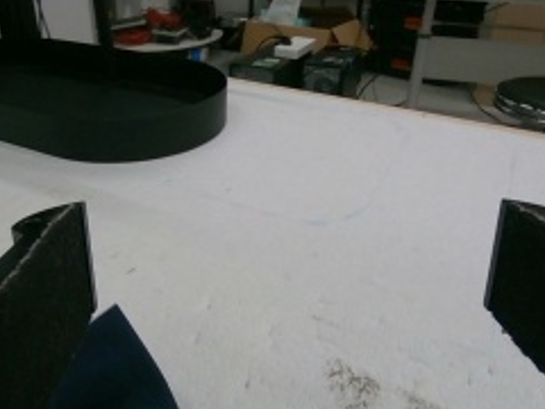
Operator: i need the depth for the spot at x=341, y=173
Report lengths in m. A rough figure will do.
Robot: around 0.31m
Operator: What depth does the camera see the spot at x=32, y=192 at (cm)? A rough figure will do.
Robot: around 27cm
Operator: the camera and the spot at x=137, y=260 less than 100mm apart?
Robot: no
